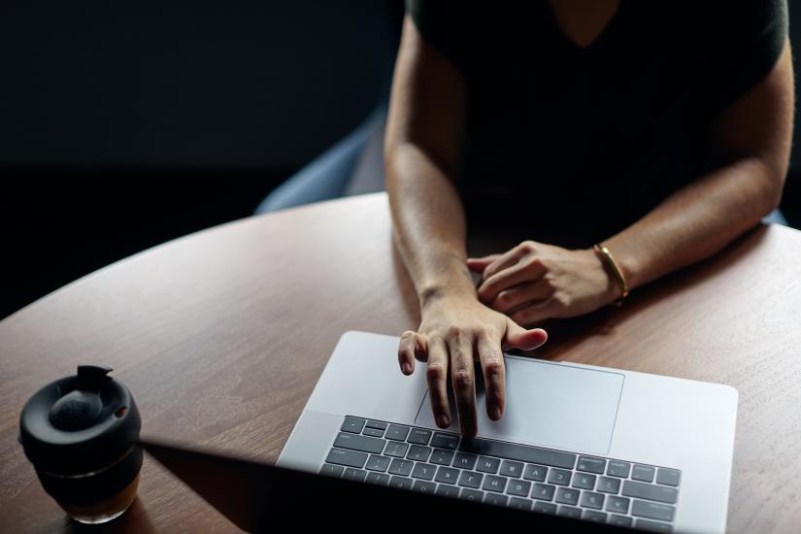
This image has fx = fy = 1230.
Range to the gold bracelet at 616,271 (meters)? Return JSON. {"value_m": 1.165}
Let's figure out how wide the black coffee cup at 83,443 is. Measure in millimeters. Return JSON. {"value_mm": 85}
